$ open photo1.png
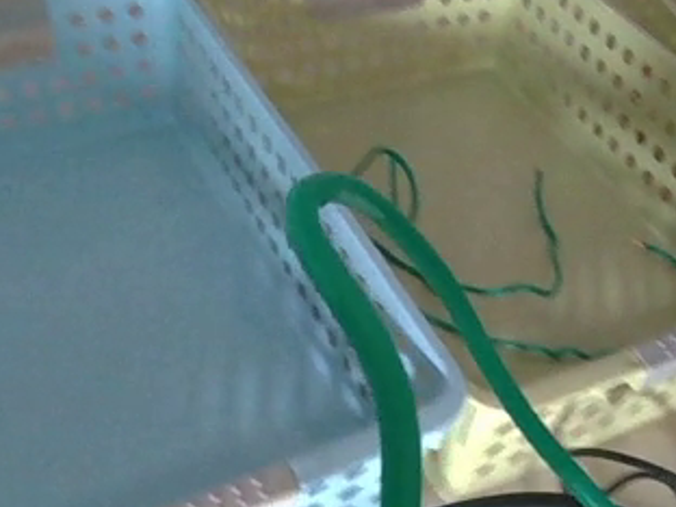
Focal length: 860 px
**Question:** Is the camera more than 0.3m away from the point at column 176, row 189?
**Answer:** yes

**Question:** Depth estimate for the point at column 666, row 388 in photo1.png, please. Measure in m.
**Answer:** around 0.338m

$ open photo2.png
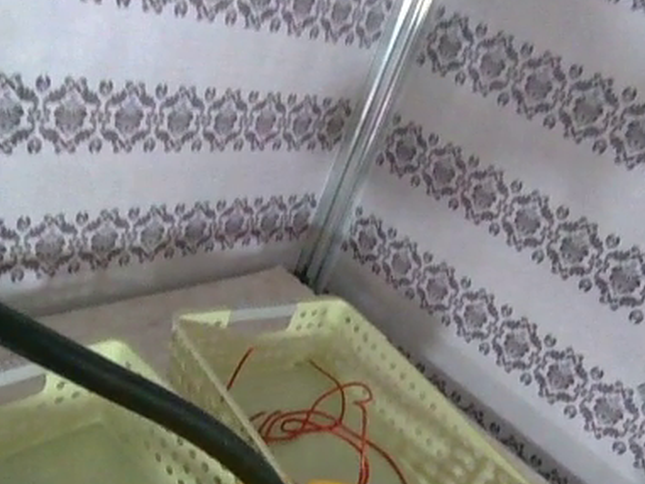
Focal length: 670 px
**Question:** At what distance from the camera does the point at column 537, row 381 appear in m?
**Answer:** around 0.768m

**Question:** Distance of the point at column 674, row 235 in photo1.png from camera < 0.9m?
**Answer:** yes

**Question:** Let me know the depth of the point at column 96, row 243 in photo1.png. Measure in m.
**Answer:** around 0.414m

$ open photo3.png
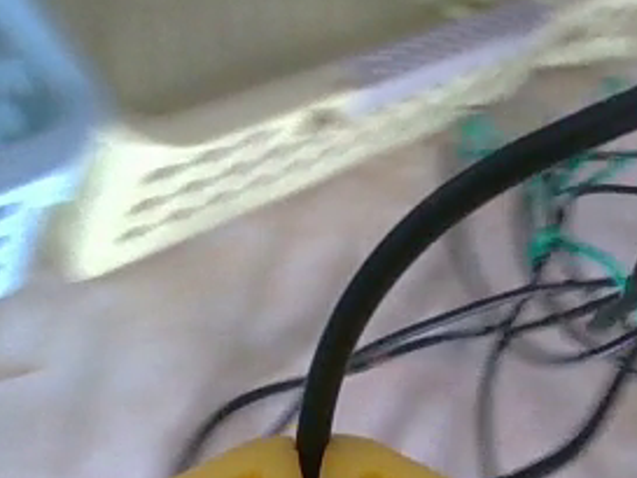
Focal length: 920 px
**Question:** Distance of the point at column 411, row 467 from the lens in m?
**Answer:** around 0.087m

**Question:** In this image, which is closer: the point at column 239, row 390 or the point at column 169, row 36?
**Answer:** the point at column 239, row 390

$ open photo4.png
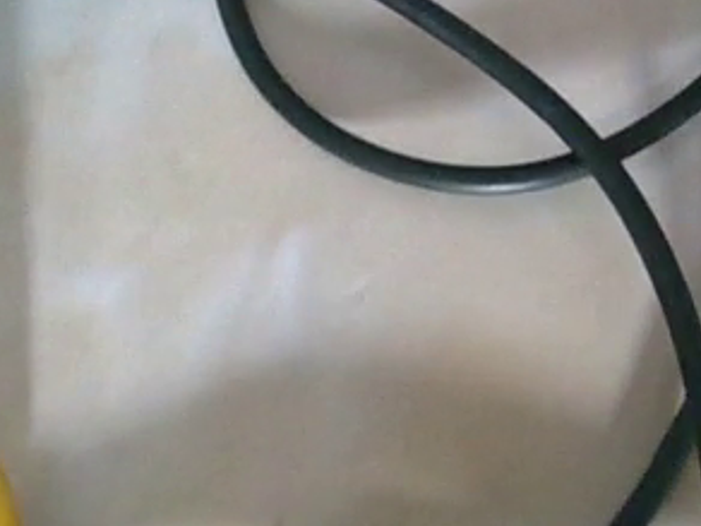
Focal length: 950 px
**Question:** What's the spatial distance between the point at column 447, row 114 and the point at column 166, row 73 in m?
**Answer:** around 0.033m

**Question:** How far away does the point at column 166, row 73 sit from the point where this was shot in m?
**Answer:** around 0.110m

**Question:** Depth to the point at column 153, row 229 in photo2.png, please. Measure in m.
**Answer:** around 0.718m

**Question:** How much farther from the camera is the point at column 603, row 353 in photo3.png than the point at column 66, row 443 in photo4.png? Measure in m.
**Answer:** 0.211m

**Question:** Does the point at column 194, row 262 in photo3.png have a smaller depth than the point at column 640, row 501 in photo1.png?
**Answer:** yes

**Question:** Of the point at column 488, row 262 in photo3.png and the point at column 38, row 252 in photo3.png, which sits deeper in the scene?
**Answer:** the point at column 488, row 262 in photo3.png

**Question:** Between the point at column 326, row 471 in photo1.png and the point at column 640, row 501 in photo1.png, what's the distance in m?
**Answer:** around 0.164m

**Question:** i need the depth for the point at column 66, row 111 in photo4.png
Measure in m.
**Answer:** around 0.110m

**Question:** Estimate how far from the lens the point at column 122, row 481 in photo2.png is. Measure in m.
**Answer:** around 0.501m

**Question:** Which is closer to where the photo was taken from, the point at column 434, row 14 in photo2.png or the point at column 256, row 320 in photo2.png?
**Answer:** the point at column 256, row 320 in photo2.png

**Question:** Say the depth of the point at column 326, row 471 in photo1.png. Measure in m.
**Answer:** around 0.244m

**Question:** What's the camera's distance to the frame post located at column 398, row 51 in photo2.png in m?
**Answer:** around 0.821m

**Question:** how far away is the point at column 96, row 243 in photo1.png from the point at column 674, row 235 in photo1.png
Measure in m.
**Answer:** around 0.294m

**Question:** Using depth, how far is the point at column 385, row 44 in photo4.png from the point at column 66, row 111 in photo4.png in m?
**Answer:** around 0.038m

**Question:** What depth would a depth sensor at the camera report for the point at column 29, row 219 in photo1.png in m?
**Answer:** around 0.423m

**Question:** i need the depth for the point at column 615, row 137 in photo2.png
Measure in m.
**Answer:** around 0.688m

